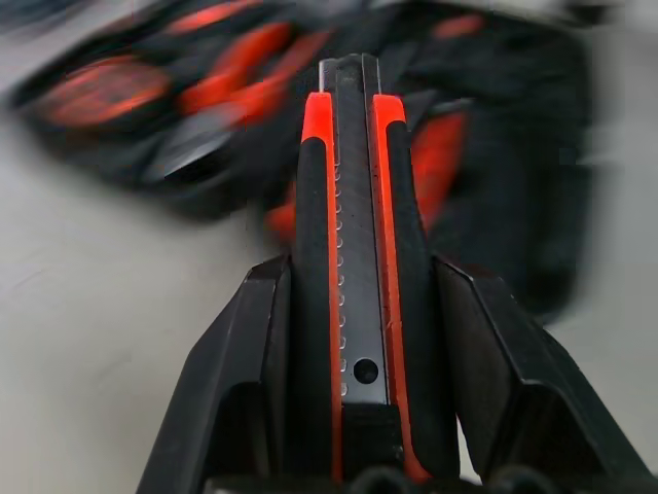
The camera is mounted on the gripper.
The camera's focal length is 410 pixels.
<question>Answer this for the image: the point at column 381, row 219 closer to the camera than the point at column 68, row 122? Return a boolean.</question>
<answer>true</answer>
<question>In this photo, does the point at column 60, row 288 lie less than 15 inches from the point the shot was taken from? Return a boolean.</question>
<answer>true</answer>
<question>Which is nearer to us in this shot, the point at column 378, row 209 or the point at column 269, row 338?</question>
<answer>the point at column 269, row 338</answer>
<question>Compute the depth of the point at column 421, row 257 in camera coordinates. Report lengths in inches.</question>
<answer>3.4 inches</answer>
<question>What distance separates the point at column 351, row 344 from the camera? Report lengths in inches.</question>
<answer>3.1 inches</answer>
